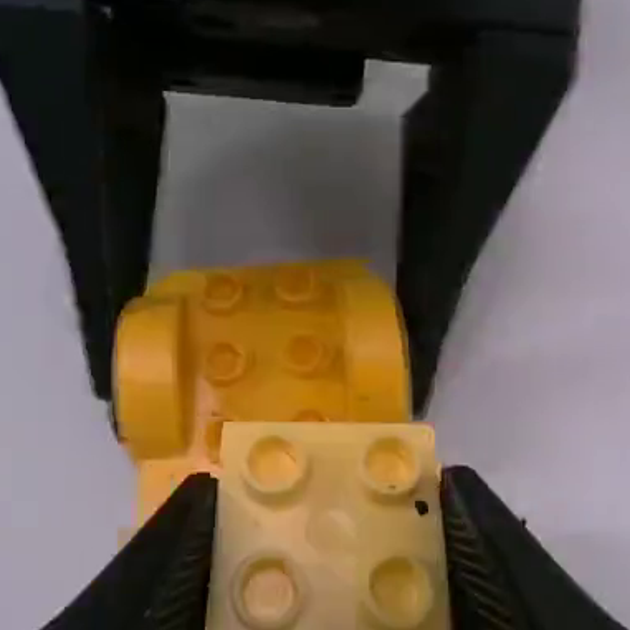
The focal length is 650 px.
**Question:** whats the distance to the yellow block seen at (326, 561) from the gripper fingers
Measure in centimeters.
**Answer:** 0.8 cm

